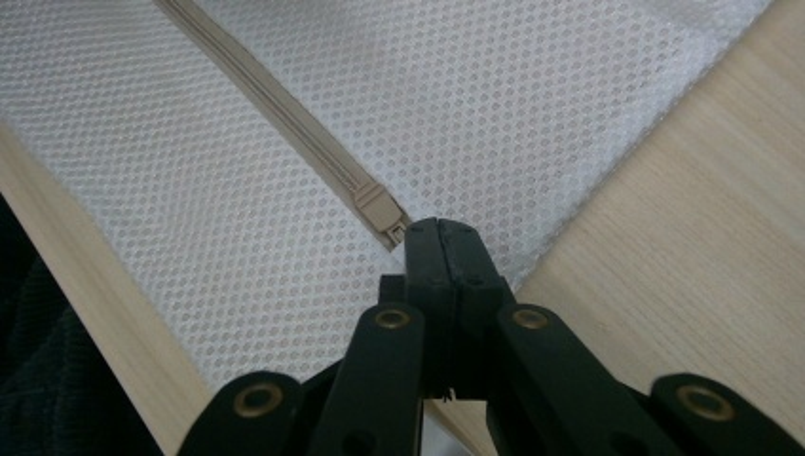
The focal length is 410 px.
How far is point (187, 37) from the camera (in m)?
0.163
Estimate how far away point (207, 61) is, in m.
0.160
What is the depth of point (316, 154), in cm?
14.4
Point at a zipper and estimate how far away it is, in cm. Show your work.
Location: (365, 194)
Edges: (273, 125), (297, 103)
Span in the image = sqrt((297 - 273)^2 + (125 - 103)^2) = 33 px
Physical span: about 1.2 cm
Distance = focal length * physical span / span in the image = 410 * 1.2 / 33 = 14.9 cm
